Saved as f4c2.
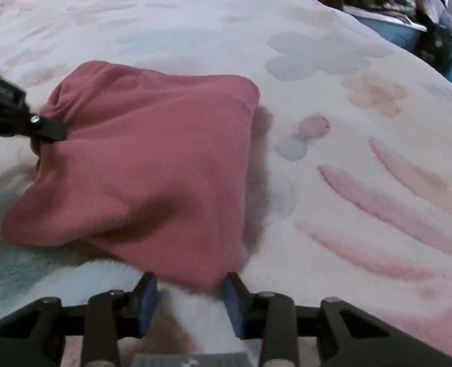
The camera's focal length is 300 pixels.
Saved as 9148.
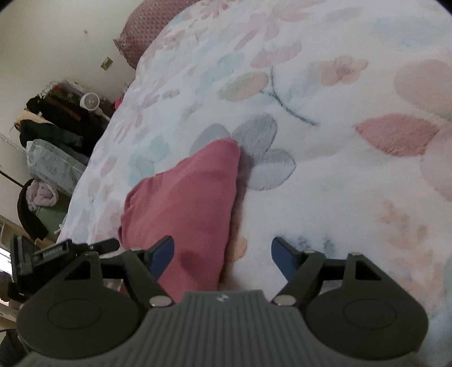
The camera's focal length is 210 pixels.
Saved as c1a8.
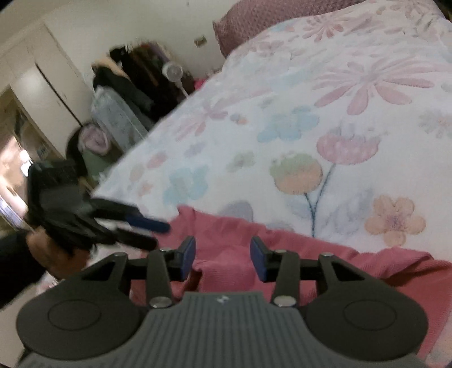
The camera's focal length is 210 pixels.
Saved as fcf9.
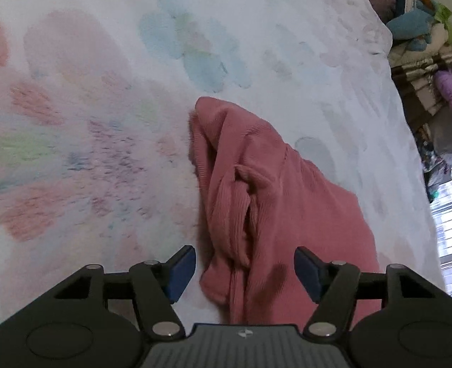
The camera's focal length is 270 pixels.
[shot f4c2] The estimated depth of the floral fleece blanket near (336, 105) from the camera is 30.2cm.
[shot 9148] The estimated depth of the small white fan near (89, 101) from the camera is 203.9cm.
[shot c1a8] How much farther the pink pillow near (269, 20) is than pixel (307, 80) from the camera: 73.8cm.
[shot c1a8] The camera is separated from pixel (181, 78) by 252.2cm.
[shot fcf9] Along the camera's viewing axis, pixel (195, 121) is 19.8cm out.
